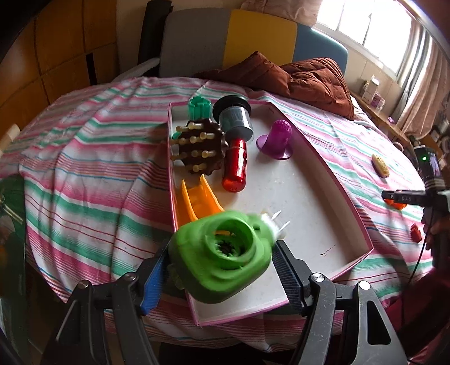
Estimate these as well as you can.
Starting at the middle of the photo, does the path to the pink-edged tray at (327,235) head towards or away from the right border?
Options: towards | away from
towards
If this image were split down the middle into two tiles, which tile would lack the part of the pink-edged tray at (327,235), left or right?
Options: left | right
left
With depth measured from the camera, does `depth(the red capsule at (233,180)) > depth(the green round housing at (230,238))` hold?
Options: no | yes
yes
